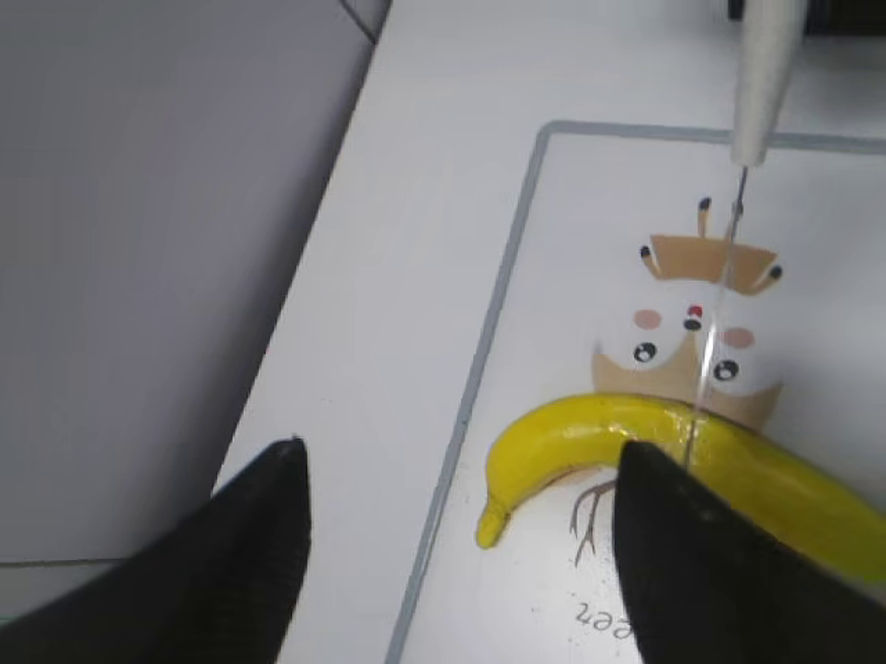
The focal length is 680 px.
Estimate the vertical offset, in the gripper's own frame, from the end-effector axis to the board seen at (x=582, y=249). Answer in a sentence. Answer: The gripper should go 1.0 inches down.
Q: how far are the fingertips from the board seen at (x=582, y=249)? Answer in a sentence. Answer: The gap is 10.5 inches.
